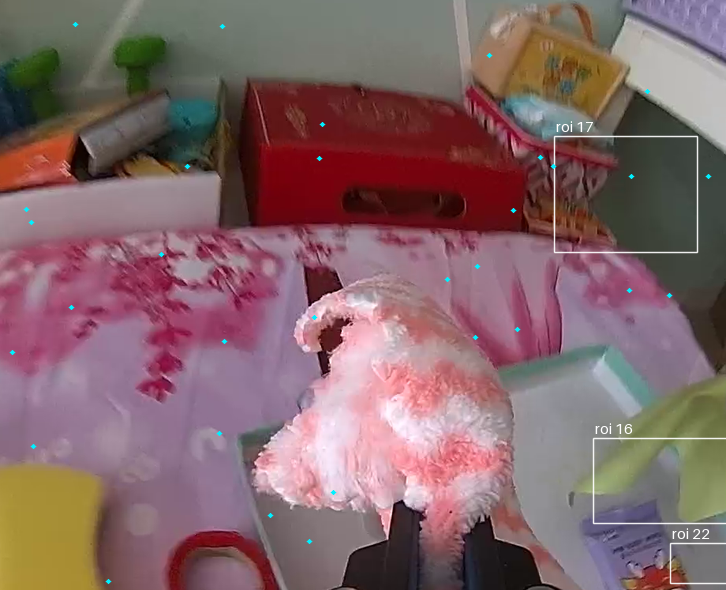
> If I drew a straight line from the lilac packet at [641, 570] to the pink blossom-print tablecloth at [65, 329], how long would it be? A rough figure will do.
411 millimeters.
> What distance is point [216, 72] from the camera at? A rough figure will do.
628 millimeters.
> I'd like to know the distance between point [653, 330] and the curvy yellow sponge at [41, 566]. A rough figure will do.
530 millimeters.
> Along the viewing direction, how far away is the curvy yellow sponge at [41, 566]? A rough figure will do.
155 millimeters.
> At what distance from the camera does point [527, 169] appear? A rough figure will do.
641 millimeters.
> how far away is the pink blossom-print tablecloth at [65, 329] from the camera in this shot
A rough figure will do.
300 millimeters.
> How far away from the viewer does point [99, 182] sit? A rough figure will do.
386 millimeters.
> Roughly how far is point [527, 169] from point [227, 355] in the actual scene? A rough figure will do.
504 millimeters.
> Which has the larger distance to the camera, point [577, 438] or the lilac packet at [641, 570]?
Point [577, 438].
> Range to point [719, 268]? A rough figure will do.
1304 millimeters.
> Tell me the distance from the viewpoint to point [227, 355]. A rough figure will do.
314 millimeters.
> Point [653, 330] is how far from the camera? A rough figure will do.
432 millimeters.
